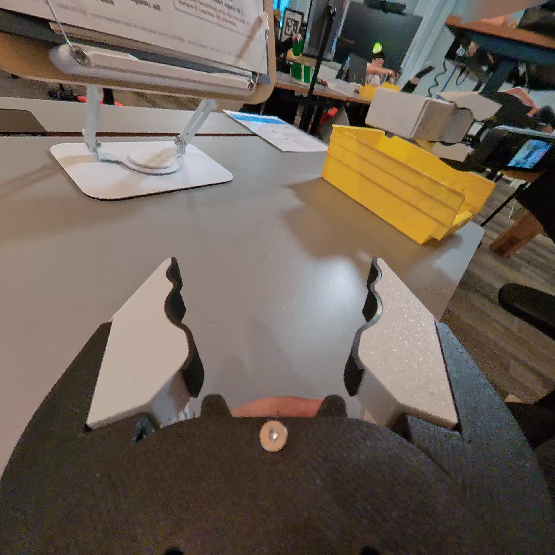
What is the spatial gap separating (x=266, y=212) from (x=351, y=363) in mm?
324

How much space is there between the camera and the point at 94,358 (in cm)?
7.1

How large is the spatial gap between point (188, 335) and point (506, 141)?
406 mm

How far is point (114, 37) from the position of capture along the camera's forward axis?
0.683ft

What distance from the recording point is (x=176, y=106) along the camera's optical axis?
3.05m

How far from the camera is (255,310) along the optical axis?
0.23 metres

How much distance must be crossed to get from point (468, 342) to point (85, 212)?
174.7 centimetres

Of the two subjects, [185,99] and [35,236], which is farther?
[185,99]

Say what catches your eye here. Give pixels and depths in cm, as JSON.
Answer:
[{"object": "yellow bin", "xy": [399, 186], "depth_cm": 41.0}]

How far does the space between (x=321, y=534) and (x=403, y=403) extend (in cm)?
3.5

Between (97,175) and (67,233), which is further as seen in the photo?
(97,175)

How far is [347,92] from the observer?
9.420 ft

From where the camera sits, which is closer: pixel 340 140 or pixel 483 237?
pixel 340 140

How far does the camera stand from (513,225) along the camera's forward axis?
220.8cm

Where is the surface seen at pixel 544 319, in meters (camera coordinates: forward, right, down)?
(0.291, 0.334, 0.053)

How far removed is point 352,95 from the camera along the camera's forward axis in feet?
9.49

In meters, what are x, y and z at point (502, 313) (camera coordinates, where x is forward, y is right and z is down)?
(1.630, 1.576, 0.254)

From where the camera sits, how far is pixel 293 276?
0.28m
